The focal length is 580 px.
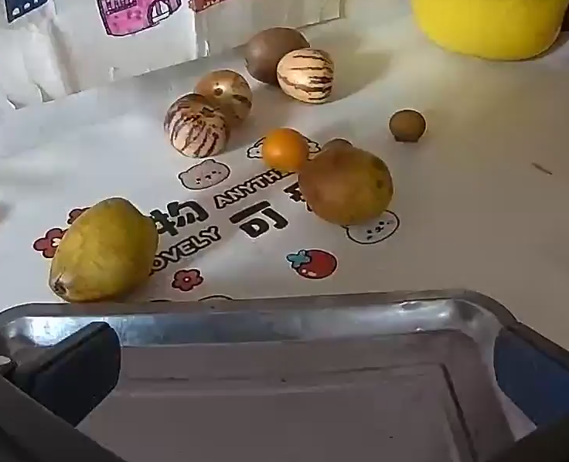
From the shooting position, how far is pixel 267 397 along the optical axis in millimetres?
287

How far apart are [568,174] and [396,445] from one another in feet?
0.906

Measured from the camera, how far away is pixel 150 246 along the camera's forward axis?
0.337 m

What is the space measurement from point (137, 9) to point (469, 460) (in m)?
0.431

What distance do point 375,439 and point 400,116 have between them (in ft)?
0.919

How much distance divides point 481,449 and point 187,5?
1.411ft

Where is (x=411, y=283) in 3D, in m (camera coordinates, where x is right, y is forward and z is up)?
(0.078, 0.349, -0.032)

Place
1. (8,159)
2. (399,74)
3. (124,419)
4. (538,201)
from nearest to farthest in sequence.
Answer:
(124,419), (538,201), (8,159), (399,74)

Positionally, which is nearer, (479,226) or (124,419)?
(124,419)

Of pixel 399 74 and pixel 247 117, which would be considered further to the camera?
pixel 399 74

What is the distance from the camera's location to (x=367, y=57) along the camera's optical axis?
22.94 inches

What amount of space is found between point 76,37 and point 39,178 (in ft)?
0.404

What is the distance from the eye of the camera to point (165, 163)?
1.490ft

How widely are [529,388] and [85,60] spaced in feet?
1.480

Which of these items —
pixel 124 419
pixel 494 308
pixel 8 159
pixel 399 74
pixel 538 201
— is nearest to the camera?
pixel 124 419

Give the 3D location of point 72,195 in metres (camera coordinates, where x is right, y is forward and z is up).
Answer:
(-0.164, 0.426, 0.025)

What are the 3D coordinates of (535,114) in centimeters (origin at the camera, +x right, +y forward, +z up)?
(23.1, 49.0, 10.5)

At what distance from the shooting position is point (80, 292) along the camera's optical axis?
1.032 feet

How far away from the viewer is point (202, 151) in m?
0.440

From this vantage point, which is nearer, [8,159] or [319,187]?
[319,187]

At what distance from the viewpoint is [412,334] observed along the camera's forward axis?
1.035ft

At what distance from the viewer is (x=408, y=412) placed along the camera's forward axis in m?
0.277

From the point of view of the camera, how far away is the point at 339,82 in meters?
0.544
